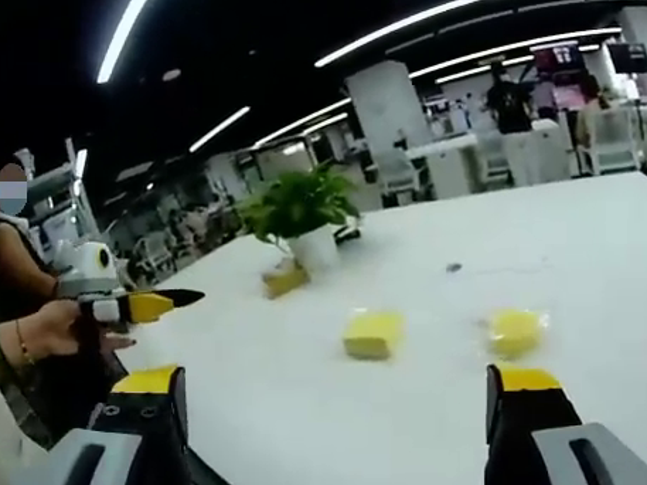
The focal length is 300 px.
Next: the yellow silicone block at (371,336) or the potted plant at (296,209), which is closer to the camera?
Answer: yellow silicone block
Judging by the image, how wide do you think the yellow silicone block at (371,336) is? Answer in mm. Digits only.
Answer: 95
